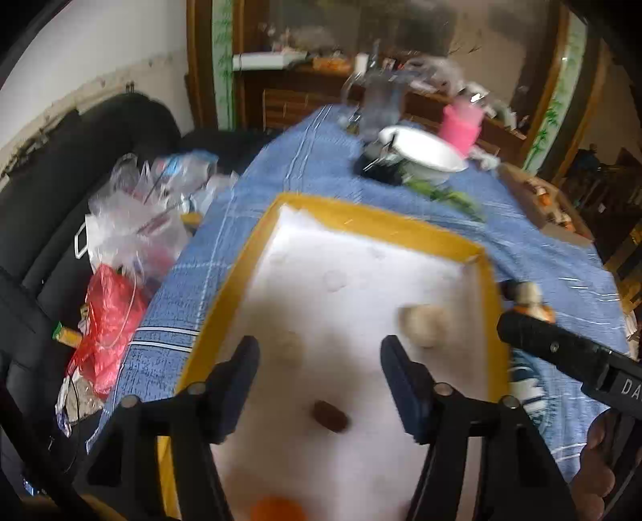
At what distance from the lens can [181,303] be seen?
190 millimetres

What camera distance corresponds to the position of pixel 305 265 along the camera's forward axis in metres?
0.235

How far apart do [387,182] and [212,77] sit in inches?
45.93

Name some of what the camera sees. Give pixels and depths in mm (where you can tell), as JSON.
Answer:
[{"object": "orange fruit", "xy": [277, 509]}, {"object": "brown date", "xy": [329, 417], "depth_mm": 148}, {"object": "round beige fruit", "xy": [425, 325], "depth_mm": 180}]

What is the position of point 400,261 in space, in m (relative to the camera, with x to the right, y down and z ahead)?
(0.086, -0.015, 0.249)

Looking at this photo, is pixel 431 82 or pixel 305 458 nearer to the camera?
pixel 305 458

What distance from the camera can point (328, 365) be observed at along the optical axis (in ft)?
0.596

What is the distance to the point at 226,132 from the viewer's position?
0.856 meters

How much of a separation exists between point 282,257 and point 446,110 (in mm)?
434

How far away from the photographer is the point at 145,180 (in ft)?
1.861

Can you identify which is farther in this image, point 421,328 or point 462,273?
point 462,273

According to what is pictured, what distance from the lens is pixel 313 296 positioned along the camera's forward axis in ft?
0.709

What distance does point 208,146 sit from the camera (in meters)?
0.794

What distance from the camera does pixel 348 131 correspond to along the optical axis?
16.62 inches

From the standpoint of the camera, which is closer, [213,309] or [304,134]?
[213,309]

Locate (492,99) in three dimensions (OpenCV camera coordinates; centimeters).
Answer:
(70.0, -71.1, 60.6)

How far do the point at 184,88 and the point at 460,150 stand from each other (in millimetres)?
1337

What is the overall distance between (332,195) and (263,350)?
19.6cm
